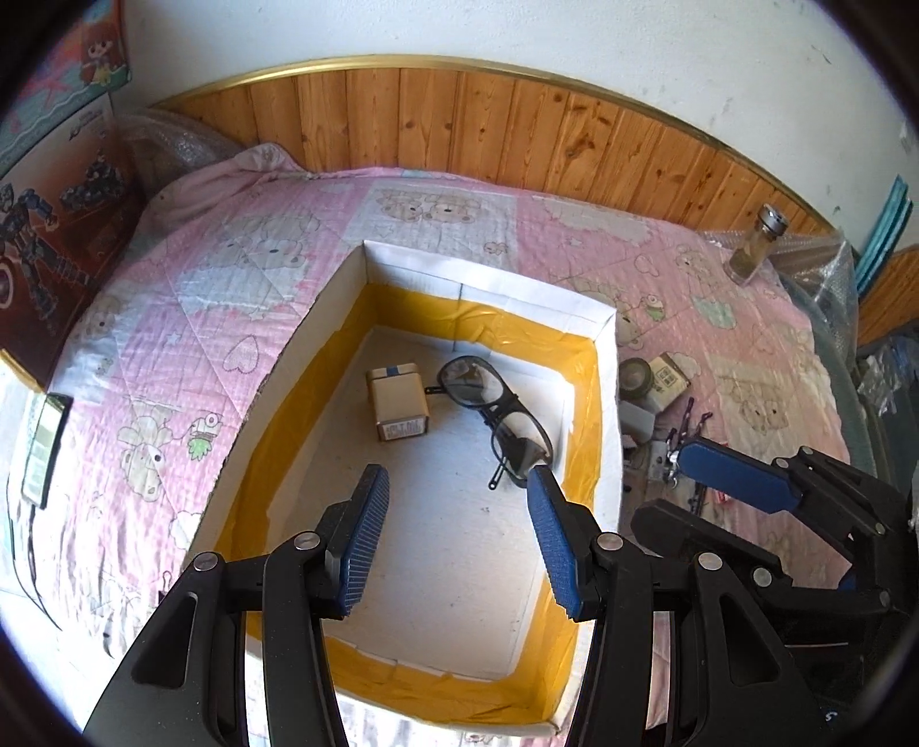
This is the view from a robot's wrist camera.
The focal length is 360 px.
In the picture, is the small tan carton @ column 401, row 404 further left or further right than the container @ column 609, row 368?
Left.
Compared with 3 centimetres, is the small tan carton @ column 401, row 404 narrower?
No.
